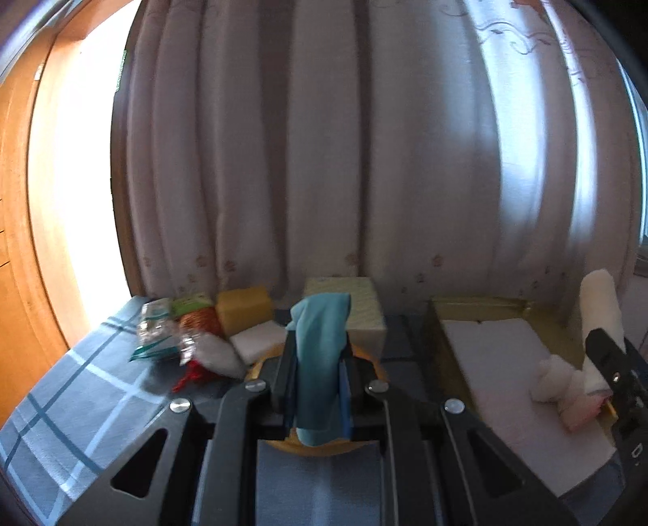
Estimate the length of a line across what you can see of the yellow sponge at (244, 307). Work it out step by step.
Real span ≈ 6.3 cm
Endpoints: (218, 317), (269, 298)
Span in pixels = sqrt((269 - 218)^2 + (317 - 298)^2) = 54 px
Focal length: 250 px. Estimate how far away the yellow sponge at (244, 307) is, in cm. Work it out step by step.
Distance from the camera = focal length * real span / span in pixels = 250 * 6.3 / 54 = 29.2 cm
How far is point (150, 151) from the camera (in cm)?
25.6
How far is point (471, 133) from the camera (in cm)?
23.1
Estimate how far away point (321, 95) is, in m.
0.236
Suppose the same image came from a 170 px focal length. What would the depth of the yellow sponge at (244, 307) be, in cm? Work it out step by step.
Distance from the camera = focal length * real span / span in pixels = 170 * 6.3 / 54 = 19.8 cm
